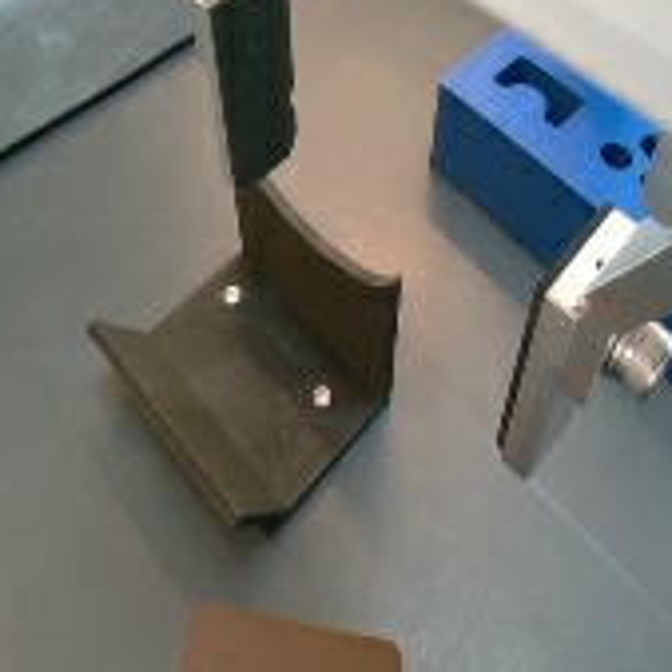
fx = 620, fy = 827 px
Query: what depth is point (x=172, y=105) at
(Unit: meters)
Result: 0.467 meters
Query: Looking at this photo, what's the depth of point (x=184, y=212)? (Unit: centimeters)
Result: 41.4 centimeters
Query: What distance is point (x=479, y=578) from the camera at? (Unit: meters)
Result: 0.293 meters
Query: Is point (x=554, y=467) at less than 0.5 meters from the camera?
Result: yep
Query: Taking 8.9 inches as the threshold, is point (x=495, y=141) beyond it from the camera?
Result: yep
